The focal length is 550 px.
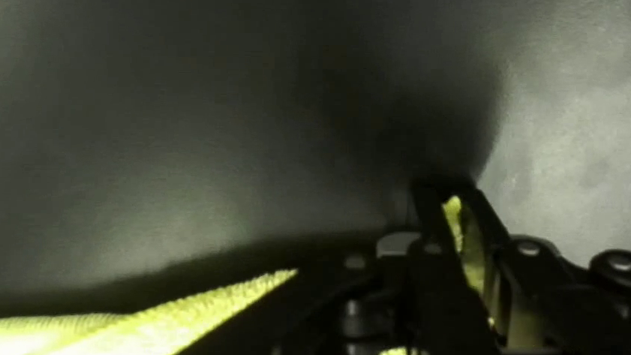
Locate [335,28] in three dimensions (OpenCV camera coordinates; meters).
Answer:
(0.006, -0.042, 0.153)

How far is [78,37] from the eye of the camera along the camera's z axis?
15.4cm

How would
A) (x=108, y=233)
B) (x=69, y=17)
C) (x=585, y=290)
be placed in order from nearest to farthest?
(x=585, y=290) → (x=69, y=17) → (x=108, y=233)

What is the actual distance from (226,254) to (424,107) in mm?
78

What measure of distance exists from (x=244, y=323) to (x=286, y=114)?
0.248 ft

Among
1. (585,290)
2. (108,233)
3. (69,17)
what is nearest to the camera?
(585,290)

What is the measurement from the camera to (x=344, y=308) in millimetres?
113

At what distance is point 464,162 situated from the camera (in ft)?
0.554

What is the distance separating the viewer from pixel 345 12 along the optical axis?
0.151 meters

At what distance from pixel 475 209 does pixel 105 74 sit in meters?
0.110

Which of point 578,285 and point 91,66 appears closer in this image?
point 578,285

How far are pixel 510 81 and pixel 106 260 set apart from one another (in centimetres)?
13.8

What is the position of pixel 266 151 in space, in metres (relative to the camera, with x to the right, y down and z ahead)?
(-0.015, -0.008, 0.168)

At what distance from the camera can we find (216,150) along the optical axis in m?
0.167

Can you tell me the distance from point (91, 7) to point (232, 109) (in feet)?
0.151

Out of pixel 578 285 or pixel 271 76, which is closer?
pixel 578 285

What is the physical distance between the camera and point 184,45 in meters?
0.155

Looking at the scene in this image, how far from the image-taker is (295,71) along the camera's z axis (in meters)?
0.158

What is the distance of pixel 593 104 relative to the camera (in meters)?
0.161

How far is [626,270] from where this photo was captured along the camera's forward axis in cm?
11.5

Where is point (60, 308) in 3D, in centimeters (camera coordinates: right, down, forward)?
(-8.4, 4.3, 18.9)

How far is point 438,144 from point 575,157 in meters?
0.044

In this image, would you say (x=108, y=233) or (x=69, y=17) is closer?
(x=69, y=17)
